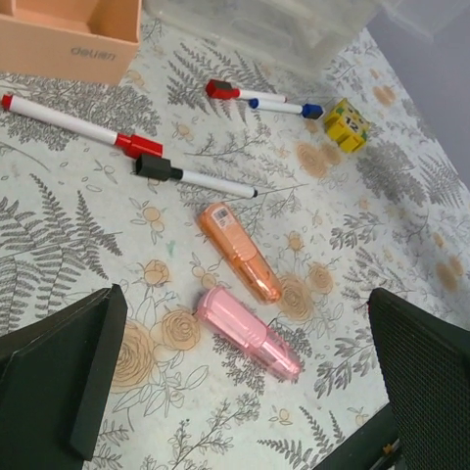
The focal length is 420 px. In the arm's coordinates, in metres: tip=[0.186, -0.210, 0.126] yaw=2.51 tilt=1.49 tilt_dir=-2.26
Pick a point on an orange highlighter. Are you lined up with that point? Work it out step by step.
Orange highlighter: pixel (221, 225)
Going straight down, the gripper lands at: (121, 374)
Offset right in the picture ~ 0.050 m
Offset up in the picture ~ 0.113 m
Picture right, in the arm's axes = (cos(yaw), sin(yaw)) = (cos(2.51), sin(2.51)) = (-0.807, 0.590)
Picture up, in the arm's axes = (-sin(yaw), cos(yaw)) = (-0.590, -0.807)
Move = offset right * picture right + offset up * picture up = 0.050 * (-0.807, 0.590) + 0.113 * (-0.590, -0.807) = (-0.107, -0.062) m
New position = tip + move = (0.186, -0.210) + (-0.107, -0.062) = (0.079, -0.272) m
Distance to move = sqrt((-0.107)**2 + (-0.062)**2) = 0.124 m
Lined up (within 0.02 m)? 0.124 >= 0.02, so no
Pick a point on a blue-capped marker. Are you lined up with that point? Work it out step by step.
Blue-capped marker: pixel (310, 112)
Going straight down, the gripper lands at: (121, 374)
Offset right in the picture ~ 0.156 m
Offset up in the picture ~ 0.316 m
Picture right, in the arm's axes = (cos(yaw), sin(yaw)) = (cos(2.51), sin(2.51)) = (-0.807, 0.590)
Picture up, in the arm's axes = (-sin(yaw), cos(yaw)) = (-0.590, -0.807)
Move = offset right * picture right + offset up * picture up = 0.156 * (-0.807, 0.590) + 0.316 * (-0.590, -0.807) = (-0.312, -0.163) m
New position = tip + move = (0.186, -0.210) + (-0.312, -0.163) = (-0.126, -0.373) m
Distance to move = sqrt((-0.312)**2 + (-0.163)**2) = 0.352 m
Lined up (within 0.02 m)? 0.352 >= 0.02, so no
